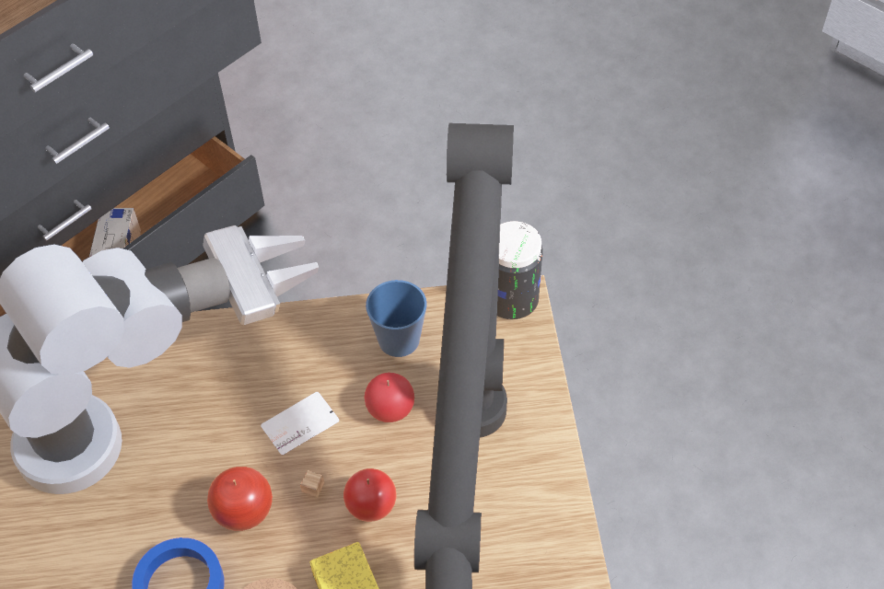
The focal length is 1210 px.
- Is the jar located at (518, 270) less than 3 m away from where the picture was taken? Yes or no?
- Yes
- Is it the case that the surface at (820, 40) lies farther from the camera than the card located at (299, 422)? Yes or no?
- Yes
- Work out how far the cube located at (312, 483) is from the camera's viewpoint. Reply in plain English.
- Close to 1.47 m.
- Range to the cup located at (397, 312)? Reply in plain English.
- That's 1.61 m.
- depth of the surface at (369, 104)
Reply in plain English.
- The camera is 2.74 m from the surface at (369, 104).
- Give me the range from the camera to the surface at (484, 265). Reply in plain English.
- Depth: 1.27 m.
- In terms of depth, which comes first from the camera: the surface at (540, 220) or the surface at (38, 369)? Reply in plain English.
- the surface at (38, 369)
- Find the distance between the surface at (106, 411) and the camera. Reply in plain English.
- About 1.52 m.
